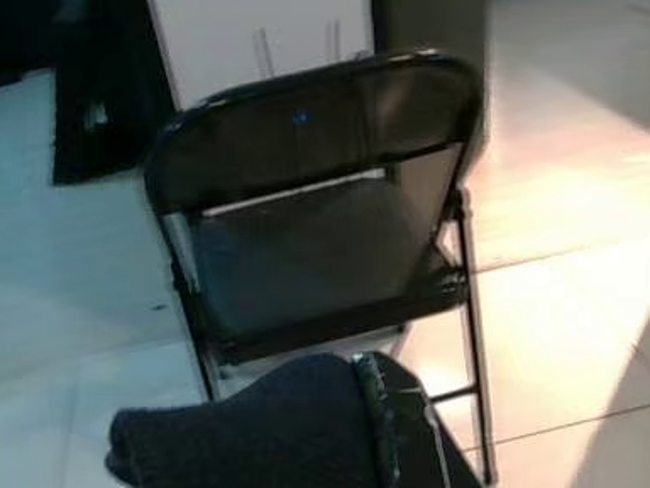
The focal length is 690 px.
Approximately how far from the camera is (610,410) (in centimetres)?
117.2

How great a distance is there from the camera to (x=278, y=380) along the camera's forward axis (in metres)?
0.09

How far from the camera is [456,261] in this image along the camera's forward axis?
38.96 inches

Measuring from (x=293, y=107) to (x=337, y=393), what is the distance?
29.29 inches

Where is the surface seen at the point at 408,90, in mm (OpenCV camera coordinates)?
(98, -179, 833)

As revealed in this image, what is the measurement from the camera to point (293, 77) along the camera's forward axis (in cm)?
79.8

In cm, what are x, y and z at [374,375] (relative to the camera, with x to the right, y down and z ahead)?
(0.6, 1.7, 8.9)

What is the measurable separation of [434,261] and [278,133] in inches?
11.99

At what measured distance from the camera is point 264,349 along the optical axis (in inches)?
36.11

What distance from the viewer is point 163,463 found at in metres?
0.08

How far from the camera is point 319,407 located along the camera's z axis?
8.7cm

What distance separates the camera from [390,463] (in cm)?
7.6

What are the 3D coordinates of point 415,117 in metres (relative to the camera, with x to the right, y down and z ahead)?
(0.111, -0.154, 0.867)

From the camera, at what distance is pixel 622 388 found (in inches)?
47.66
